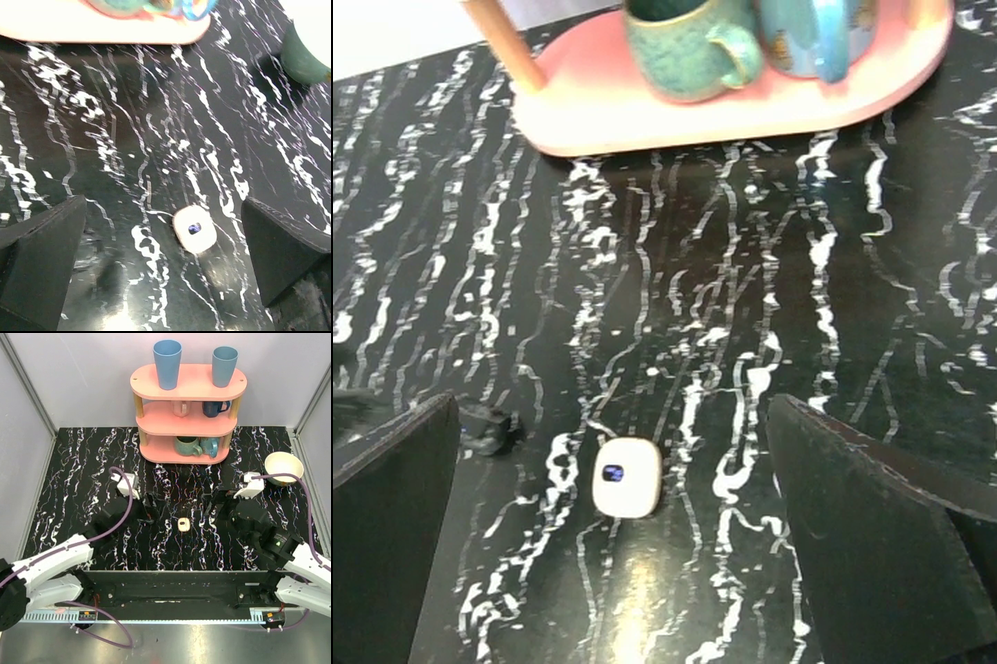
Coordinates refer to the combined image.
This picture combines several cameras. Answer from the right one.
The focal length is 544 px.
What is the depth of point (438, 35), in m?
0.707
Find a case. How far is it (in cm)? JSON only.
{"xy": [627, 477], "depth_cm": 36.5}
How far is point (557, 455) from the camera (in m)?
0.417
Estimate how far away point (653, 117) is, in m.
0.482
